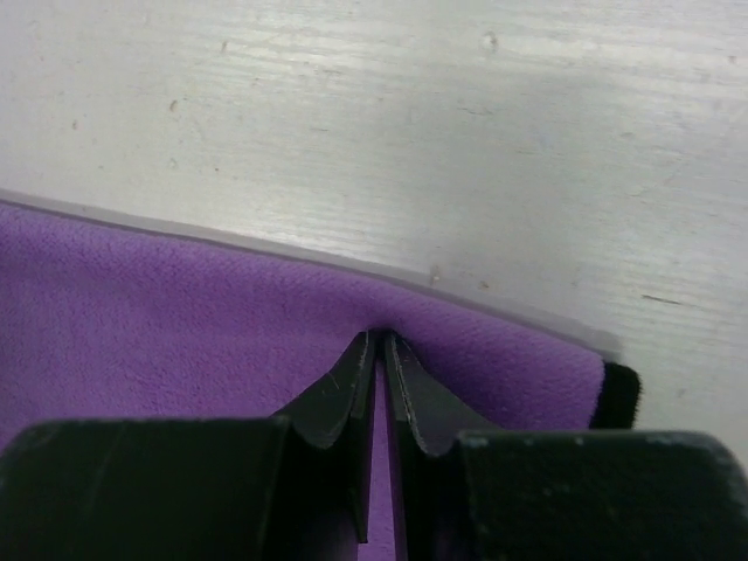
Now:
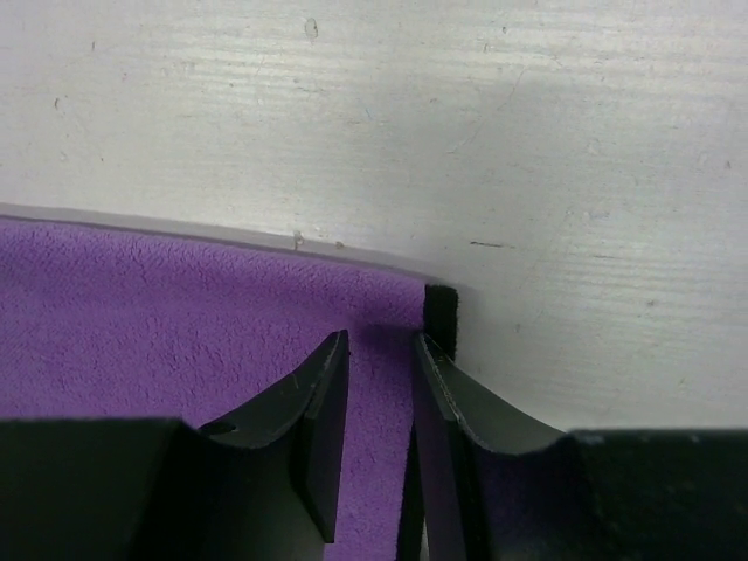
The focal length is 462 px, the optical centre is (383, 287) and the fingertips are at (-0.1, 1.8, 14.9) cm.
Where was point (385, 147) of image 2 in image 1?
[556, 183]
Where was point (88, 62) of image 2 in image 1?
[215, 63]
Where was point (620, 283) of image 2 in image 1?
out of view
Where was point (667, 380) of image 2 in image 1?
out of view
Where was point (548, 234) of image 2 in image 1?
[741, 295]
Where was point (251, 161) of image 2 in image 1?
[392, 185]
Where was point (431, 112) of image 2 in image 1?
[621, 148]
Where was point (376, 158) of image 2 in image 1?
[544, 193]
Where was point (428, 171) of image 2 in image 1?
[605, 213]
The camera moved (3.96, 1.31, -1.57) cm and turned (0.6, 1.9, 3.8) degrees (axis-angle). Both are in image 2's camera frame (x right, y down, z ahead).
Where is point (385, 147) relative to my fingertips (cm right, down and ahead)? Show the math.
Match in image 1: (556, 183)
Lens distortion: small
Without the rotation = (556, 183) rotated by (-0.6, -1.9, -3.8) degrees = (531, 179)
Shift in x = 531 - 385 = 146 px
Pixels from centre = 531 - 383 = 148 px
Depth = (focal length × move right - pixels from centre × move ahead) / shift = (462 × 3.96 - 148 × (-1.57)) / 146 = (1829.52 - (-232.36)) / 146 = 2061.88 / 146 = 14.1 cm
Right of the camera = (x - centre x) × depth / focal length = (385 - 383) × 14.1 / 462 = 0.1 cm
Down from the camera = (y - centre y) × depth / focal length = (147 - 287) × 14.1 / 462 = -4.3 cm
Offset = (right, down, depth) - fingertips = (0.1, -4.3, 14.1) - (-0.1, 1.8, 14.9) = (0.2, -6.1, -0.8) cm
Between the fingers? no
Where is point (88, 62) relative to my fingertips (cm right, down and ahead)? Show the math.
Match in image 1: (215, 63)
Lens distortion: small
Without the rotation = (215, 63) rotated by (-0.6, -1.9, -3.8) degrees = (184, 78)
Shift in x = 184 - 88 = 96 px
Pixels from centre = 184 - 383 = -199 px
Depth = (focal length × move right - pixels from centre × move ahead) / shift = (462 × 3.96 - (-199) × (-1.57)) / 96 = (1829.52 - 312.43) / 96 = 1517.09 / 96 = 15.8 cm
Right of the camera ≈ -10.3 cm
Down from the camera ≈ -7.8 cm
Offset = (right, down, depth) - fingertips = (-10.3, -7.8, 15.8) - (-0.1, 1.8, 14.9) = (-10.2, -9.6, 0.9) cm
Between the fingers? no
